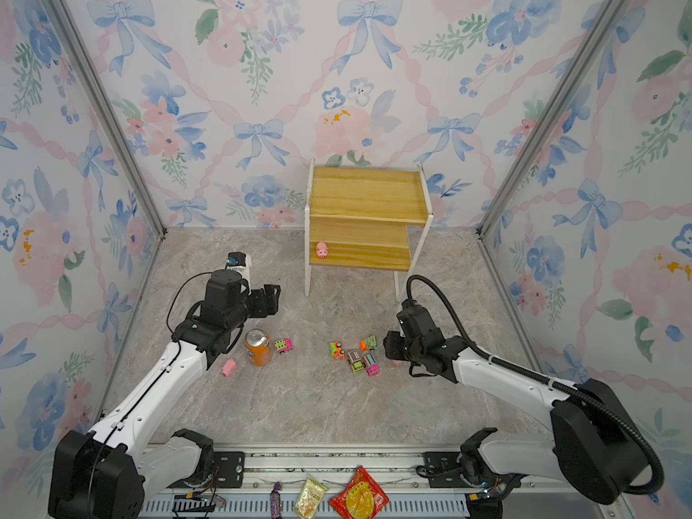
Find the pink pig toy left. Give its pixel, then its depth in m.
(230, 365), 0.891 m
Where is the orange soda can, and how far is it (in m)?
(257, 346), 0.835 m
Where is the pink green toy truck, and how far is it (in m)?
(282, 345), 0.917 m
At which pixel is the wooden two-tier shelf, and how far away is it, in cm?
(377, 218), 79.7 cm
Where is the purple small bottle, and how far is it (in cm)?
(276, 485), 73.5 cm
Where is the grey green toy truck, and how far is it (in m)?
(356, 361), 0.888 m
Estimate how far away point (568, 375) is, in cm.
87.9
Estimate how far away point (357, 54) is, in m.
0.833
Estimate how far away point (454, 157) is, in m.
1.049
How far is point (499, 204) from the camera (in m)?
1.147
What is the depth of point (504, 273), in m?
1.170
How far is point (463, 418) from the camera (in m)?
0.832
